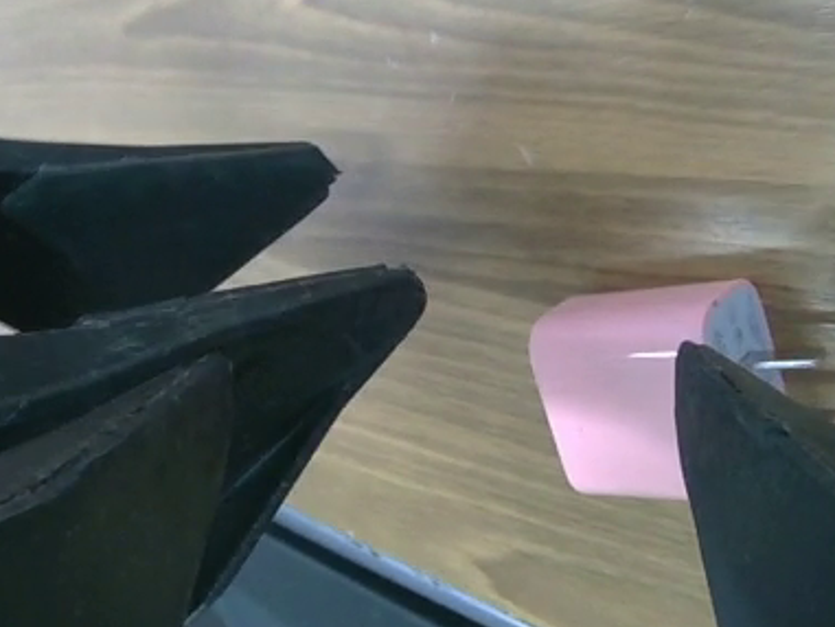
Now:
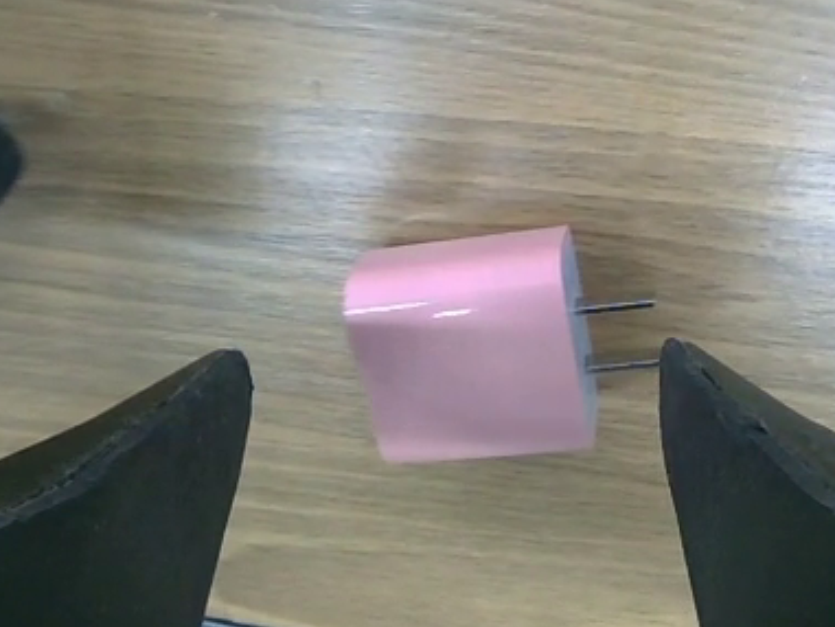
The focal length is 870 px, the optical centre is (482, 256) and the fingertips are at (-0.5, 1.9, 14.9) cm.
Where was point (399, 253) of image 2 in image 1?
[594, 301]
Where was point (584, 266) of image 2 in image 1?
[772, 320]
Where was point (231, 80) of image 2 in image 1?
[468, 150]
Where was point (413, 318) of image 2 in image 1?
[592, 359]
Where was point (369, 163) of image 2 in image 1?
[577, 219]
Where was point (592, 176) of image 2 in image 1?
[771, 229]
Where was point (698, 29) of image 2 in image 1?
out of view
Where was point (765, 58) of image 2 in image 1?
out of view
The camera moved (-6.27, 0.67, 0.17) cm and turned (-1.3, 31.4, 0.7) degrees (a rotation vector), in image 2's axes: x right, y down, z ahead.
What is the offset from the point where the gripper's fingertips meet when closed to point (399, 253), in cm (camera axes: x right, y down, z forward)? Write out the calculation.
Match in image 1: (594, 301)
Lens distortion: small
Corrected for the turn = (594, 301) rotated by (1.3, -31.4, -0.7) degrees = (94, 285)
Disparity in x = 94 - 399 = -305 px
Pixels from centre = 94 - 482 = -388 px
Depth = (focal length * move right - pixels from centre * move ahead) / disparity = (870 * (-6.27) - (-388) * 0.17) / (-305) = (-5454.9 - (-65.96)) / (-305) = -5388.94 / (-305) = 17.7 cm
Right of the camera = (x - centre x) * depth / focal length = (399 - 482) * 17.7 / 870 = -1.7 cm
Down from the camera = (y - centre y) * depth / focal length = (253 - 256) * 17.7 / 870 = -0.1 cm
From the fingertips = (right, down, depth) - fingertips = (-1.7, -0.1, 17.7) - (-0.5, 1.9, 14.9) = (-1.2, -2.0, 2.8) cm
Between the fingers? no
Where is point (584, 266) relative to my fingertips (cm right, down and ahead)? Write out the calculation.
Match in image 1: (772, 320)
Lens distortion: small
Corrected for the turn = (772, 320) rotated by (1.3, -31.4, -0.7) degrees = (282, 298)
Disparity in x = 282 - 584 = -302 px
Pixels from centre = 282 - 482 = -200 px
Depth = (focal length * move right - pixels from centre * move ahead) / disparity = (870 * (-6.27) - (-200) * 0.17) / (-302) = (-5454.9 - (-34)) / (-302) = -5420.9 / (-302) = 17.9 cm
Right of the camera = (x - centre x) * depth / focal length = (584 - 482) * 17.9 / 870 = 2.1 cm
Down from the camera = (y - centre y) * depth / focal length = (266 - 256) * 17.9 / 870 = 0.2 cm
From the fingertips = (right, down, depth) - fingertips = (2.1, 0.2, 17.9) - (-0.5, 1.9, 14.9) = (2.6, -1.7, 3.0) cm
Between the fingers? no
